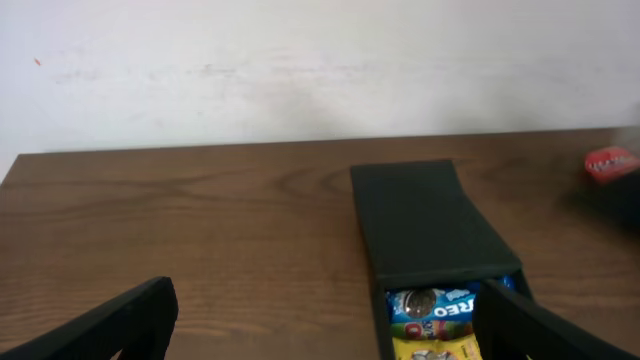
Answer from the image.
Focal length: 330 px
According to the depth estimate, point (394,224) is 51.5 cm from the camera.
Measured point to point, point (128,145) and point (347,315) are 56.3 cm apart.
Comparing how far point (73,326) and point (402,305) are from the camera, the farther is point (402,305).
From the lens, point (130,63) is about 55.3 cm away.
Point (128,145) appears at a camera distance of 68.3 cm.
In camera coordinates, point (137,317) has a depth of 7.7 cm.
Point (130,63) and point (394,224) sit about 52.1 cm from each other.
